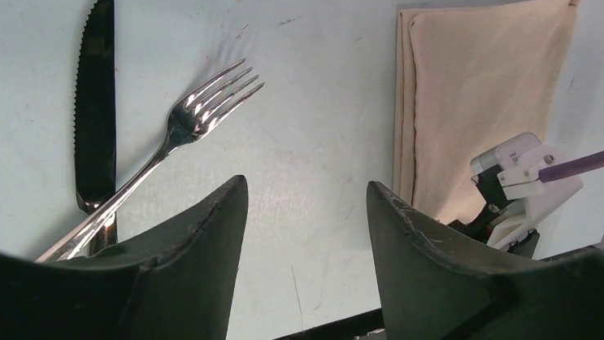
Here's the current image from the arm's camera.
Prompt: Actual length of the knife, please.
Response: Around 11.1 cm.

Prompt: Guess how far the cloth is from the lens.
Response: Around 33.4 cm.

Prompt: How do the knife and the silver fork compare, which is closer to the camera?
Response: The knife.

